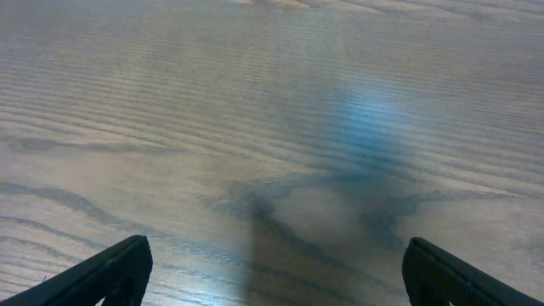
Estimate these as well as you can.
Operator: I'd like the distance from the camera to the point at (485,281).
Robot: 63 millimetres
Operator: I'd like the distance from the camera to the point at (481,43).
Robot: 253 millimetres
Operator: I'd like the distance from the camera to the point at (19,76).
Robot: 269 millimetres
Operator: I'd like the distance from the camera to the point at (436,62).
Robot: 247 millimetres
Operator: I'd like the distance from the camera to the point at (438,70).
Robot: 244 millimetres
